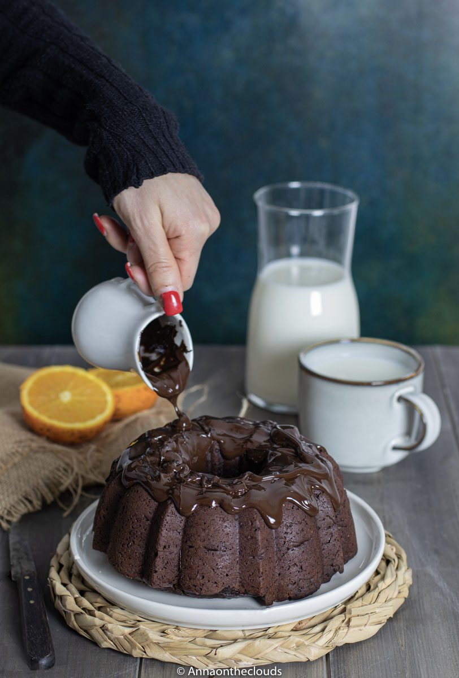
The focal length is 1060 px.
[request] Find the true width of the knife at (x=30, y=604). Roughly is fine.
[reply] 2 cm
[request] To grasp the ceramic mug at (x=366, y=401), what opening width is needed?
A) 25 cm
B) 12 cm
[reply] B
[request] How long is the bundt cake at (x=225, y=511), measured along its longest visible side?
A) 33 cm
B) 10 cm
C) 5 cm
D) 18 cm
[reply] D
